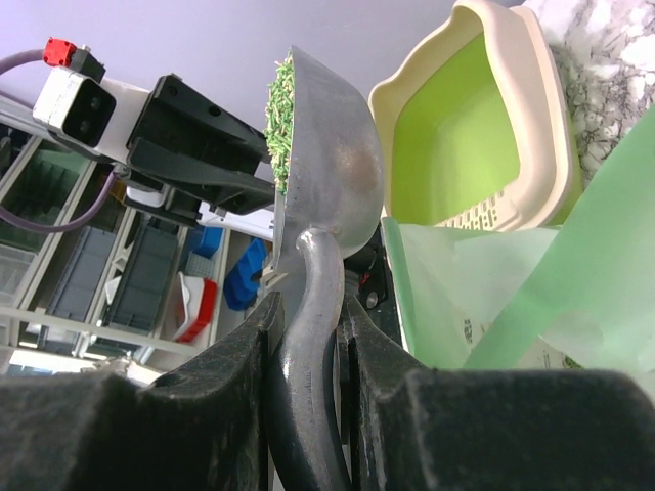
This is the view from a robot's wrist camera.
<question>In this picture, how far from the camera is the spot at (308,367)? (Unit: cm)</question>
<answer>10.0</answer>
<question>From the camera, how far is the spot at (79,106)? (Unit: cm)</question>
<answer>26.6</answer>
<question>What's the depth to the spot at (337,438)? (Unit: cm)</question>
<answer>9.2</answer>
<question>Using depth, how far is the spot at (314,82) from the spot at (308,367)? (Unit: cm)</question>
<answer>10.4</answer>
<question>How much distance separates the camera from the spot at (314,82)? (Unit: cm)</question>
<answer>14.9</answer>
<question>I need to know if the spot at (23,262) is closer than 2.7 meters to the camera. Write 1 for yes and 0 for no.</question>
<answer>1</answer>
